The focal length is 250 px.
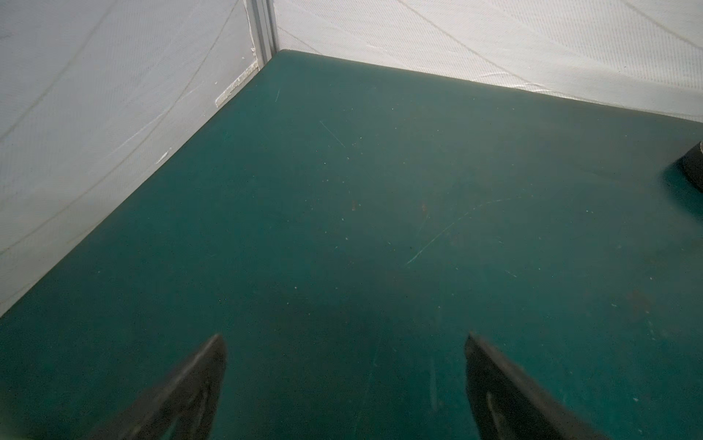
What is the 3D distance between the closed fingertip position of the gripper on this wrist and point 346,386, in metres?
0.060

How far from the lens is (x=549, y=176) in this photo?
0.246 m

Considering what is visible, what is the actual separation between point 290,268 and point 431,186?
5.78 inches

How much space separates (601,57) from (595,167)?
0.164 m

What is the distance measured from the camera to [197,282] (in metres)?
0.174

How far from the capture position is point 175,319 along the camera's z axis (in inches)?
6.28

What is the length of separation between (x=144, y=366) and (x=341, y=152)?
0.713ft

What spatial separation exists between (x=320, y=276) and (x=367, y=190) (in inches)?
3.53

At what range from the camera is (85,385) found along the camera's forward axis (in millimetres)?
138

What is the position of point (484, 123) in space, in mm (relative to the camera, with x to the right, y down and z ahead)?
(165, -106, 301)

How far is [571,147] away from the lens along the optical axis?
277 mm

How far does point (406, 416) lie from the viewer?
0.436 feet

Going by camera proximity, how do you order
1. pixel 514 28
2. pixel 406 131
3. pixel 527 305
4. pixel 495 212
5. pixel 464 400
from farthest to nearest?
pixel 514 28, pixel 406 131, pixel 495 212, pixel 527 305, pixel 464 400

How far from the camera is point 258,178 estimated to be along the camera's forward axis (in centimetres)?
23.5

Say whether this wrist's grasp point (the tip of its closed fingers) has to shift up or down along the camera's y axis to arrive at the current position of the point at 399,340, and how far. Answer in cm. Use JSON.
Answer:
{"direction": "down", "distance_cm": 2.3}

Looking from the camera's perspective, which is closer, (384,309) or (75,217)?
(384,309)

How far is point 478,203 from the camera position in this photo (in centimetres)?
22.3

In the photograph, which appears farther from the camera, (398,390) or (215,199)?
(215,199)

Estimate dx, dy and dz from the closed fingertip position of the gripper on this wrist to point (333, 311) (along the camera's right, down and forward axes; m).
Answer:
(-0.010, 0.010, 0.069)

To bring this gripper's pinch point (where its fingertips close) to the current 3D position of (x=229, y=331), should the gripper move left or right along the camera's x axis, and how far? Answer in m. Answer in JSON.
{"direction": "left", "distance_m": 0.076}

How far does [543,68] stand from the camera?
1.102ft

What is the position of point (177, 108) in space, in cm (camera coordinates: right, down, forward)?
(-22.9, -13.3, 32.7)

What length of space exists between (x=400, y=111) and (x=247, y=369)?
295 millimetres

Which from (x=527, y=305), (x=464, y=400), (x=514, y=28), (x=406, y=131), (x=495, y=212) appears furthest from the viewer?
(x=514, y=28)

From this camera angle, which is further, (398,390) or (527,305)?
(527,305)

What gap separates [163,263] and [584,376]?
0.938 ft

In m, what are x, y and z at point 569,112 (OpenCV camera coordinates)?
(0.291, -0.127, 0.324)
